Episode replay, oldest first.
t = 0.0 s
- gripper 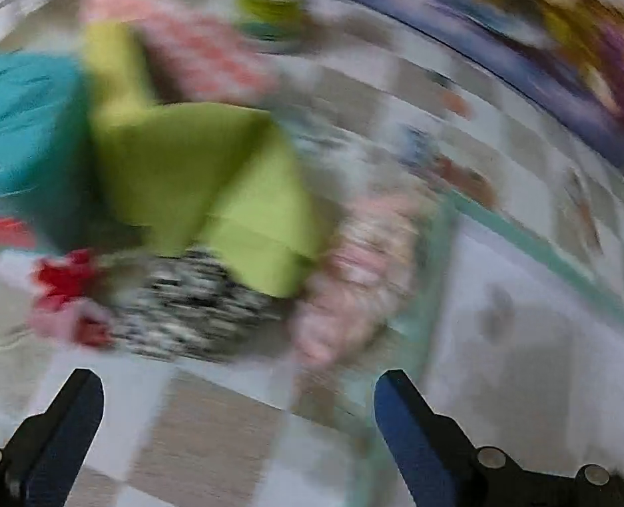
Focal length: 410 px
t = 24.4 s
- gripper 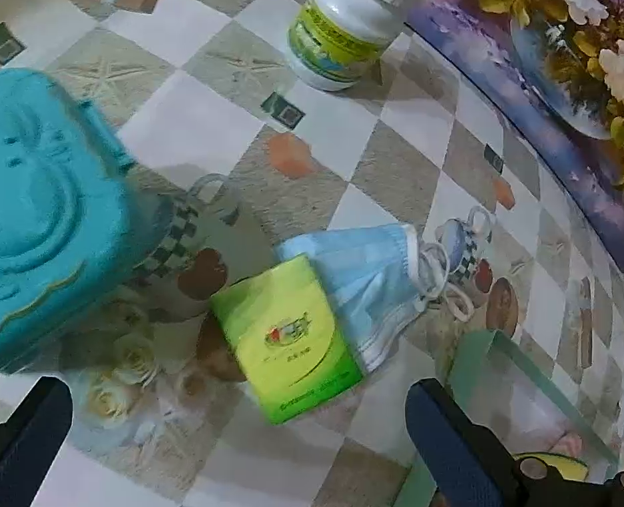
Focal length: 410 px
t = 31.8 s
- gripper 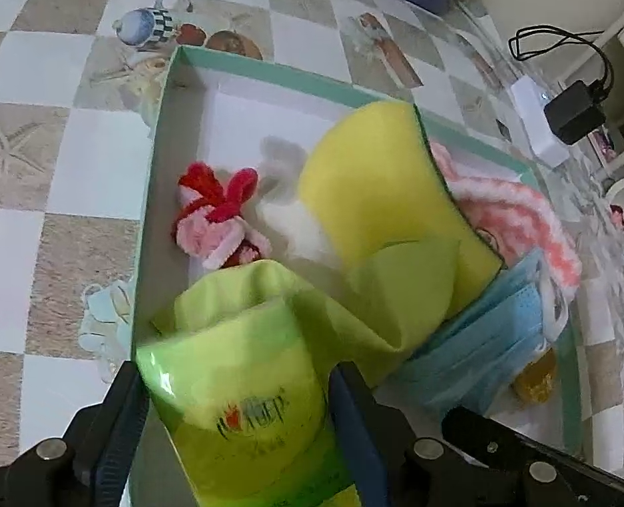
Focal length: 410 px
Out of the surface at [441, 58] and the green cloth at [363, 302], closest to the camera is the green cloth at [363, 302].
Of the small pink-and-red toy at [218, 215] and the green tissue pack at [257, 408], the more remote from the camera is the small pink-and-red toy.
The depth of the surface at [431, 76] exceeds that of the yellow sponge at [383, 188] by 18 centimetres.
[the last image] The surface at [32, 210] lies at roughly 15 centimetres from the camera.
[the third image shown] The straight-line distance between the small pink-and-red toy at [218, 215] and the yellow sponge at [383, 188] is 7 centimetres.
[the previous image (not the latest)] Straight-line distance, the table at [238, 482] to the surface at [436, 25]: 40 centimetres.
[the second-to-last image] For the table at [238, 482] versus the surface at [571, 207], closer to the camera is the table at [238, 482].
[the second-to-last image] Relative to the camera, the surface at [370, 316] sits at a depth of 21 centimetres.
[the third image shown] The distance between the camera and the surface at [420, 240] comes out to 16 centimetres.
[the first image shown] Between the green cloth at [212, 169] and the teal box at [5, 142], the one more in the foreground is the teal box.
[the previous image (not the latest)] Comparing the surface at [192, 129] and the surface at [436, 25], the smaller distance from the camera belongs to the surface at [192, 129].
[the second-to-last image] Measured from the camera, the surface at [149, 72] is 21 centimetres away.
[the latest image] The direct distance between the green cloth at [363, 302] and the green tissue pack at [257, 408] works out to 7 centimetres.
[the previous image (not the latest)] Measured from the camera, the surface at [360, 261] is 21 centimetres away.
